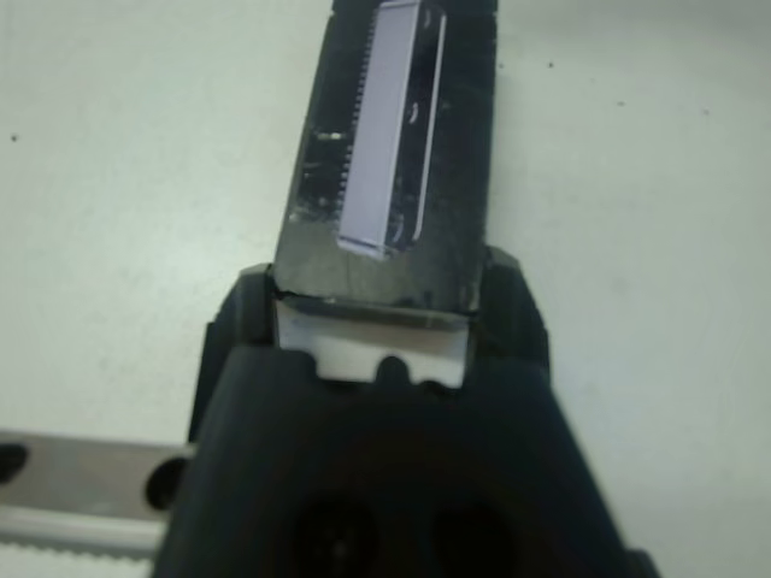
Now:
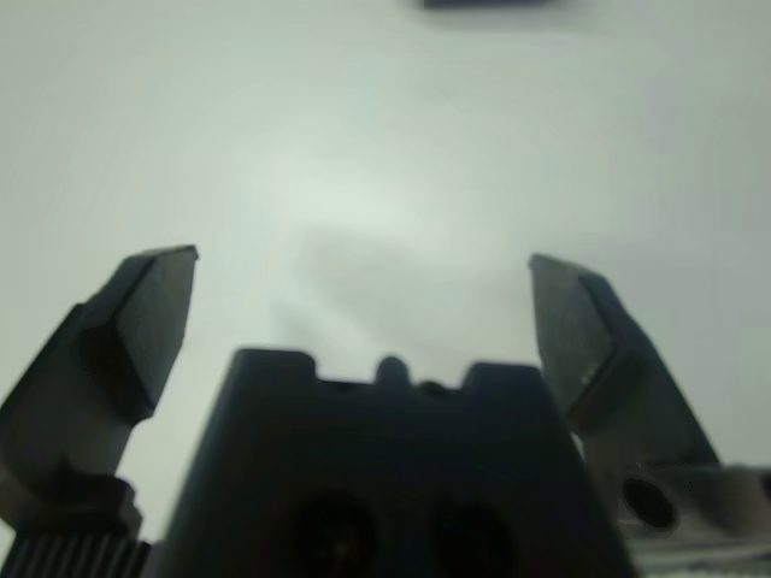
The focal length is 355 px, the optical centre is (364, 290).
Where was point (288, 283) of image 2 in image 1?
out of view
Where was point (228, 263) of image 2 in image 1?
out of view
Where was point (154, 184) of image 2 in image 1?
out of view
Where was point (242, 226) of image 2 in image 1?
out of view
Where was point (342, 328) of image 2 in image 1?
out of view
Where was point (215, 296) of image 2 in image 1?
out of view
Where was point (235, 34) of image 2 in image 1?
out of view
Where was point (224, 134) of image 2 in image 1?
out of view
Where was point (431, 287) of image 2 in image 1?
out of view
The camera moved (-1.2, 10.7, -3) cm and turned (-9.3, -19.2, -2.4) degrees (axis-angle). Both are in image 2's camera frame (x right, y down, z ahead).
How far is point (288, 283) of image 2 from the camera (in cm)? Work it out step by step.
In image 1: out of view, so can't triangulate
Depth ≈ 14.4 cm
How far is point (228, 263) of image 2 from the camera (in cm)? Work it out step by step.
In image 1: out of view, so can't triangulate
Depth ≈ 15.3 cm
